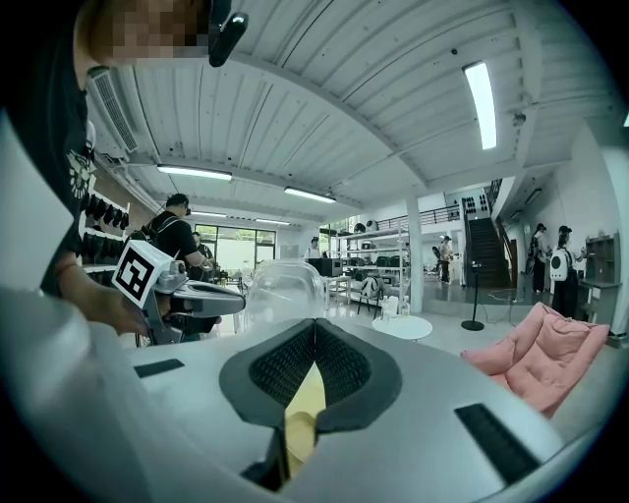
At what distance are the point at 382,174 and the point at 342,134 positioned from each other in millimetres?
1397

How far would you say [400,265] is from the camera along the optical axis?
109.47 inches

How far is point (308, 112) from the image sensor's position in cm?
142.3

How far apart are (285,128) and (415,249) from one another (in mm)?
3368

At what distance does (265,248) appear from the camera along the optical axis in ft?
18.11

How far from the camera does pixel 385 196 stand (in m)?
3.68

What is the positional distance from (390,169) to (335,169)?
108.7cm

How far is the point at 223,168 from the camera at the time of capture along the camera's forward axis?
2375mm

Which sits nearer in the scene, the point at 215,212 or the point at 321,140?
the point at 321,140

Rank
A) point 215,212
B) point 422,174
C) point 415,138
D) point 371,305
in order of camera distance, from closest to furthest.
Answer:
point 415,138, point 422,174, point 371,305, point 215,212

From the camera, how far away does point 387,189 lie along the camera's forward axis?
11.025 feet

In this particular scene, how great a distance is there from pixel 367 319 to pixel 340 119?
3361 millimetres

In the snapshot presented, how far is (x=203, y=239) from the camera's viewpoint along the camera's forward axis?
4.77m

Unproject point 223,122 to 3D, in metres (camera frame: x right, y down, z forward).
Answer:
(-1.206, -1.640, 1.420)

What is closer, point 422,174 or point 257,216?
point 422,174

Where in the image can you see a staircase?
(485,258)

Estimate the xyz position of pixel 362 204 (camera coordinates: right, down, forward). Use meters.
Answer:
(1.437, -1.285, 4.337)

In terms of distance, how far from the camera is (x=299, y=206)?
4.84m
